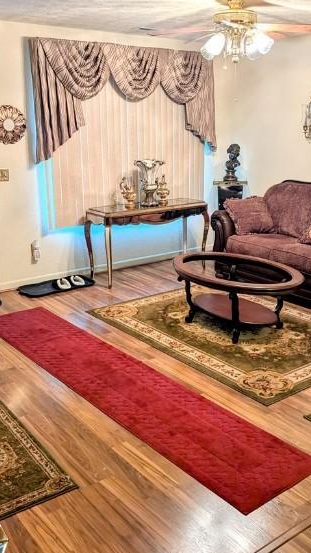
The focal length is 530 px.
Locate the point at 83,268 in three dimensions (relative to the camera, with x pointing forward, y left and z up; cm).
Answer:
(578, 77, 9)

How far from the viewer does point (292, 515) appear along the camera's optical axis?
225cm

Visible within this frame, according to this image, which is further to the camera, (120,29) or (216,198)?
(216,198)

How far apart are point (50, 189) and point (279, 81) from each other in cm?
283

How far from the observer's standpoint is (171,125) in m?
6.06

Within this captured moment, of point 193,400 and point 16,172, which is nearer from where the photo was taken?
point 193,400

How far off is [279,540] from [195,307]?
7.46 ft

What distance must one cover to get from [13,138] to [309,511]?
13.4 feet

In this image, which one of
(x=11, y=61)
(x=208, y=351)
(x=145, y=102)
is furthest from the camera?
(x=145, y=102)

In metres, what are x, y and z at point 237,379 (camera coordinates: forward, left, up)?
(3.39, -0.52, -0.65)

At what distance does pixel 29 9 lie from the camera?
4.11 m

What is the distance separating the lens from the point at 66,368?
3598 mm

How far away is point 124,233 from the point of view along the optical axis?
602 centimetres

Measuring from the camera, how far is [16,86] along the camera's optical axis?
16.2ft

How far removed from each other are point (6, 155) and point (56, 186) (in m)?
0.57

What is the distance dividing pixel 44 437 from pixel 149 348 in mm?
1213

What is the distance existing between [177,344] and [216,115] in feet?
11.8

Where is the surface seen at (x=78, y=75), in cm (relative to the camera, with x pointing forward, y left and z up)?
(518, 75, 197)

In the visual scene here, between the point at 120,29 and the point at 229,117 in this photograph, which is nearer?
the point at 120,29

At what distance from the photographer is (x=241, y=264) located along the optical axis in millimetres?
4524

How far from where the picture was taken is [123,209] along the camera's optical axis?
17.9ft

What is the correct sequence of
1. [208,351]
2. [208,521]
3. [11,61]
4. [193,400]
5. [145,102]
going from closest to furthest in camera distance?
[208,521] < [193,400] < [208,351] < [11,61] < [145,102]

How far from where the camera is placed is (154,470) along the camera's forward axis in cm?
257
